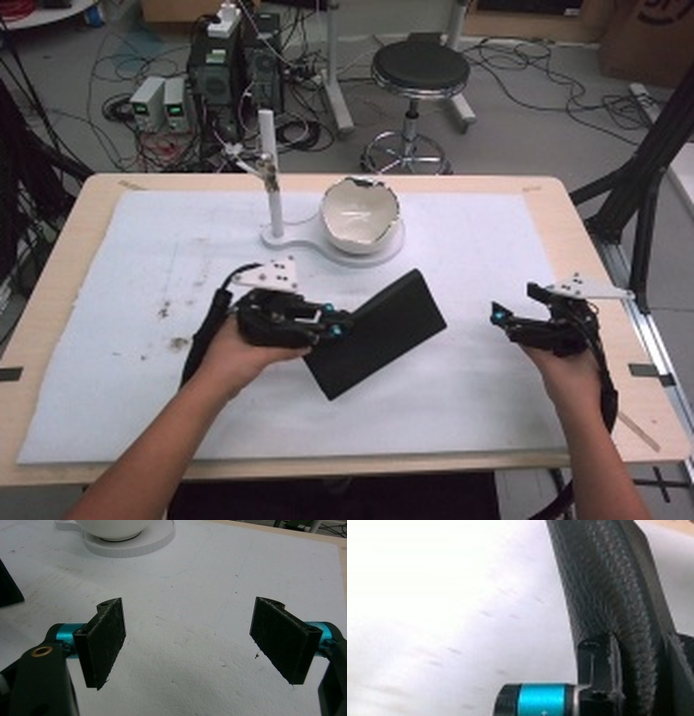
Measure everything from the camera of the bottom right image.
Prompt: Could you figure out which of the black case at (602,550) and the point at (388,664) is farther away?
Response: the point at (388,664)

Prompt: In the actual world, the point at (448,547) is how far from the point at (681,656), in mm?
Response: 290 mm

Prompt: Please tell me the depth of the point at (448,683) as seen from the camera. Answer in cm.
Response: 24.8 cm

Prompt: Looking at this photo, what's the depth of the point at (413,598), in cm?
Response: 30.6 cm

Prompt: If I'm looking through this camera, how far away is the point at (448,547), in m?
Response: 0.361 m

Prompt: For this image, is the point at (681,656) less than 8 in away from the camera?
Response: yes

